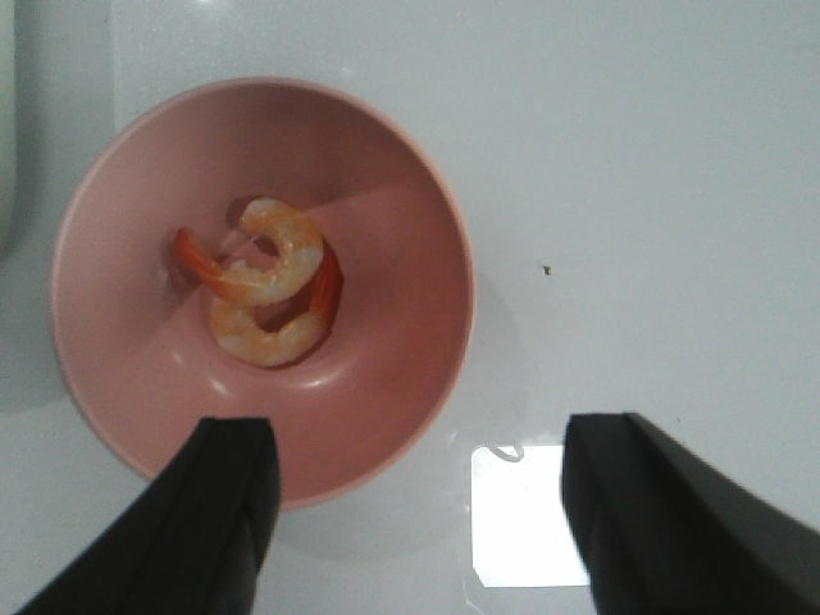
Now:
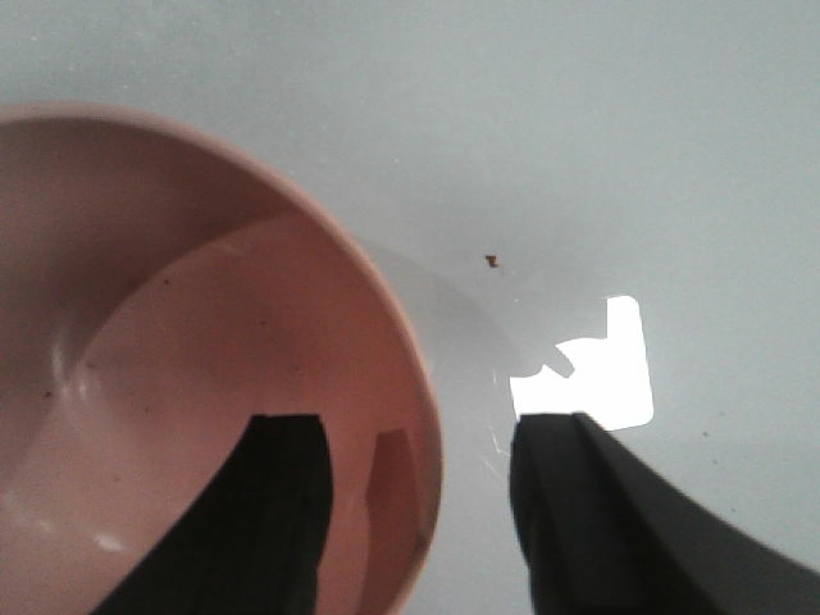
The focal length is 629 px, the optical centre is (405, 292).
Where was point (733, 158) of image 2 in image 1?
[708, 231]
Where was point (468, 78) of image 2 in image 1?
[542, 152]
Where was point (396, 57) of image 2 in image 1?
[499, 130]
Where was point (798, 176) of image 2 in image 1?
[750, 249]
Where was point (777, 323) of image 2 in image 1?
[729, 347]
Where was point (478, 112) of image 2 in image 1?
[546, 173]
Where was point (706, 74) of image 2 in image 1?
[694, 176]
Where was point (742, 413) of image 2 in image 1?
[702, 408]
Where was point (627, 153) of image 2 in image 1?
[639, 216]
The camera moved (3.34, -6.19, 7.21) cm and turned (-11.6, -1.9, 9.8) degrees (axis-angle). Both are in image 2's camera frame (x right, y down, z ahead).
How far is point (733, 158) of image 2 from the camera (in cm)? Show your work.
Same point in image 1: (708, 231)
Lens distortion: small
Without the rotation = (708, 231) rotated by (11.6, 1.9, -9.8) degrees = (723, 39)
Disparity in y = 39 - 158 = -119 px
Pixels from centre = 39 - 292 = -253 px
Depth = (focal length * move down - pixels from centre * move ahead) / disparity = (629 * (-6.19) - (-253) * 7.21) / (-119) = (-3893.51 - (-1824.13)) / (-119) = -2069.38 / (-119) = 17.4 cm
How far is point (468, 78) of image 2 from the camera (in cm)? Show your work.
Same point in image 1: (542, 152)
Lens distortion: small
Without the rotation = (542, 152) rotated by (11.6, 1.9, -9.8) degrees = (535, -17)
Disparity in y = -17 - 78 = -95 px
Pixels from centre = -17 - 292 = -309 px
Depth = (focal length * move down - pixels from centre * move ahead) / disparity = (629 * (-6.19) - (-309) * 7.21) / (-95) = (-3893.51 - (-2227.89)) / (-95) = -1665.62 / (-95) = 17.5 cm
